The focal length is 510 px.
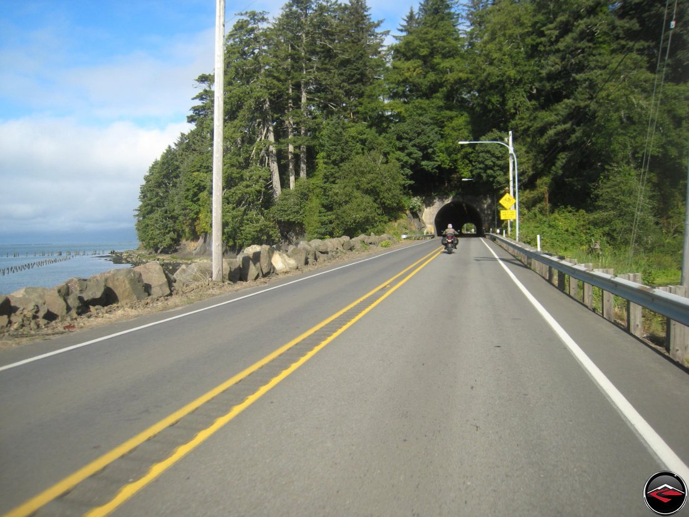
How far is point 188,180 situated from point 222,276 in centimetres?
5482

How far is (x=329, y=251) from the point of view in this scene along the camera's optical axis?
32.3m

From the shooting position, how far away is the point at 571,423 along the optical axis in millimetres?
4746

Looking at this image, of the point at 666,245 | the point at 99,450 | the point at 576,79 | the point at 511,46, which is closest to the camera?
the point at 99,450

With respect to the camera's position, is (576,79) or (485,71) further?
(485,71)

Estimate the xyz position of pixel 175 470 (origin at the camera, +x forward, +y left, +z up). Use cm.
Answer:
(394, 131, -165)

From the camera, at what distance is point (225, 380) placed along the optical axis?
6.24m

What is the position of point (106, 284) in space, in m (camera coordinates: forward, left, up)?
(13.48, 6.32, -0.70)

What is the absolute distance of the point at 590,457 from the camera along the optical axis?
408 cm

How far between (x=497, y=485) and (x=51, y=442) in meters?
3.84

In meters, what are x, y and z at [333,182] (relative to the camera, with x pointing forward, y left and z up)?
(63.50, 1.37, 9.50)

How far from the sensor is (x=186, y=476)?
3.85m

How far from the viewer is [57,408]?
17.9 ft

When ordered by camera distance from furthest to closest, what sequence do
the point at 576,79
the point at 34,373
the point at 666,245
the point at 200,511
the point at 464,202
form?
the point at 464,202
the point at 576,79
the point at 666,245
the point at 34,373
the point at 200,511

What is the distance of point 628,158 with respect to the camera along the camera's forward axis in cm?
4175

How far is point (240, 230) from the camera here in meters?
55.0

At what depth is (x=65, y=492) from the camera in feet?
12.0

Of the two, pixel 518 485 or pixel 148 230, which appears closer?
pixel 518 485

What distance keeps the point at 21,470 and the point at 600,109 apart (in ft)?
160

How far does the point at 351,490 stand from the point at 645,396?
12.3 ft

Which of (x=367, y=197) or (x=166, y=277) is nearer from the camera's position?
(x=166, y=277)

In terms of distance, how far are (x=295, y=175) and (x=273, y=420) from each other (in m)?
68.1

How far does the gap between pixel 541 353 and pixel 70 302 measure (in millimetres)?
10419
